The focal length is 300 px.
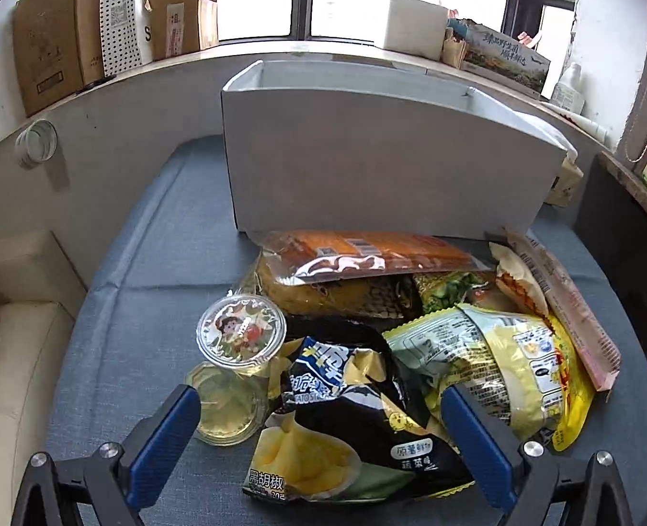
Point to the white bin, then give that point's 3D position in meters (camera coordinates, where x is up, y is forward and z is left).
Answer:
(377, 171), at (0.068, 0.208, -0.039)

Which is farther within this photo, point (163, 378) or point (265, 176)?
point (265, 176)

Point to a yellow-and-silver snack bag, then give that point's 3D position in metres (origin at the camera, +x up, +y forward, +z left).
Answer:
[506,372], at (-0.045, 0.104, -0.080)

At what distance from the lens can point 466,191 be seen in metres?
0.22

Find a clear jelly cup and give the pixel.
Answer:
(228, 408)

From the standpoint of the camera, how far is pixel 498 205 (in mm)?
231

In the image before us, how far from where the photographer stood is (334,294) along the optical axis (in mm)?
174

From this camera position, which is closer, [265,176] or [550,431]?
[550,431]

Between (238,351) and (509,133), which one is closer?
(238,351)

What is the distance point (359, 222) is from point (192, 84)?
1.091ft

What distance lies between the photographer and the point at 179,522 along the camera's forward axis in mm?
90

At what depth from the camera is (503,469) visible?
0.173 feet

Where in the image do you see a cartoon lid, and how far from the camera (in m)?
(240, 329), 0.145 m

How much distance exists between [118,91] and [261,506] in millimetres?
528

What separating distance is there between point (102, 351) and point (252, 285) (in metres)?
0.12

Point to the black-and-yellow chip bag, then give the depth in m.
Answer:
(353, 430), 0.087 m

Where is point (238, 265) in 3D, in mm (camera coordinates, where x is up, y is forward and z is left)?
(-1, 215, 63)

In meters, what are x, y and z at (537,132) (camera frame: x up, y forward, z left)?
(0.141, 0.218, -0.212)

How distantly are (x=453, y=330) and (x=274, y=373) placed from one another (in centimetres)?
9.1

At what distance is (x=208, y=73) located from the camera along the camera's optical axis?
1.094 feet

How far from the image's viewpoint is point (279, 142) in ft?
0.61

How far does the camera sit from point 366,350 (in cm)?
13.3

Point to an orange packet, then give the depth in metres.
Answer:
[367, 257], 0.154 metres
